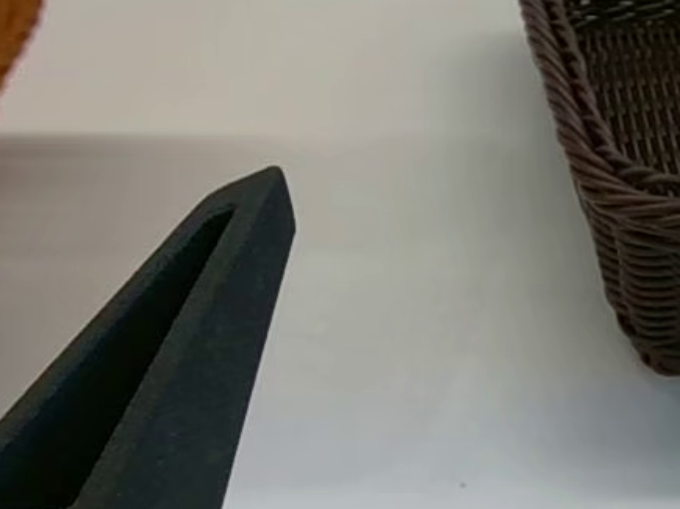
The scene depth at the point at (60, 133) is 517 millimeters.
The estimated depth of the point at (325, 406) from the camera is 348 millimeters.
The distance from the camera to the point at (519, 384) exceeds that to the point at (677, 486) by 44 millimeters.
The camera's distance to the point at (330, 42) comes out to 553 millimeters.
